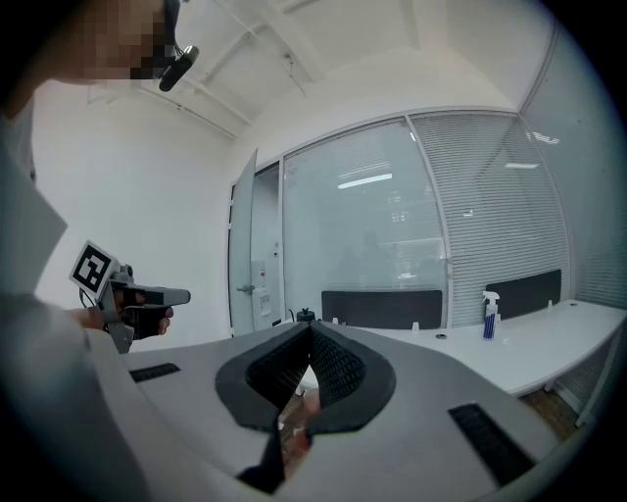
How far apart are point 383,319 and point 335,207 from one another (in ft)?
2.891

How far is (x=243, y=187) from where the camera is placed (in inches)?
56.57

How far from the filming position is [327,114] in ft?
4.045

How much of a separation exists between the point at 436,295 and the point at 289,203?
1363 millimetres

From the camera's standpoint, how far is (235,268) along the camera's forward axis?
1.529m

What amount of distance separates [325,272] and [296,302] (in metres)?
0.391

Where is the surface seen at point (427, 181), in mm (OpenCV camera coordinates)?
(791, -461, 823)

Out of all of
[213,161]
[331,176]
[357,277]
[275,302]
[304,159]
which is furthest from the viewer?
[275,302]

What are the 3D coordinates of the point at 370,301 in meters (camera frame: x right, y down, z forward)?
(0.384, 0.351, 0.918)

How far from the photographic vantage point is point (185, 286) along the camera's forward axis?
1426mm

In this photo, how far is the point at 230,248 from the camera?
185.0cm

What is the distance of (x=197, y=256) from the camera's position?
160.1cm

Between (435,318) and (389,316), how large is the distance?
29.5 centimetres

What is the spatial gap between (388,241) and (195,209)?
220.7 centimetres

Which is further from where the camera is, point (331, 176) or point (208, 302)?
point (208, 302)

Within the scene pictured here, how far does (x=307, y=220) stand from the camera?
49.28 inches

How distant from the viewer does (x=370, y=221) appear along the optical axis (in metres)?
1.000

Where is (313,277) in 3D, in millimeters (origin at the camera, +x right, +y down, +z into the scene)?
(0, 237, 1186)

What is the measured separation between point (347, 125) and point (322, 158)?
41.2 cm

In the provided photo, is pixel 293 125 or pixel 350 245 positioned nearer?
pixel 350 245

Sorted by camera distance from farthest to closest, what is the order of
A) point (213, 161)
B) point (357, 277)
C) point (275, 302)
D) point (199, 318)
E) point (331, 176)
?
point (275, 302), point (213, 161), point (199, 318), point (331, 176), point (357, 277)

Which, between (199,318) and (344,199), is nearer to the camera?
(344,199)

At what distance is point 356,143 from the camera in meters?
1.087
